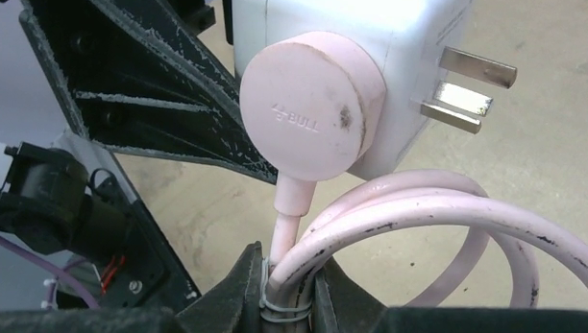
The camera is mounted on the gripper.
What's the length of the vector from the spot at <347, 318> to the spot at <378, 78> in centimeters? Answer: I'd say 5.6 cm.
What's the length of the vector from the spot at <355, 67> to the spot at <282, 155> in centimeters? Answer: I'd say 2.9 cm.
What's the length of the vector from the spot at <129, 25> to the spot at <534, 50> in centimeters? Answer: I'd say 36.4 cm.
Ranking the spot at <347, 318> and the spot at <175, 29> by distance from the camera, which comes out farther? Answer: The spot at <175, 29>, I'd say.
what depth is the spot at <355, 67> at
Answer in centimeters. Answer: Estimated at 9.5 cm.
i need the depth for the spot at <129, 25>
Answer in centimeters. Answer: Close to 11.5 cm.
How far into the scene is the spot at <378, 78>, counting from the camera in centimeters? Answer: Looks like 10.0 cm.
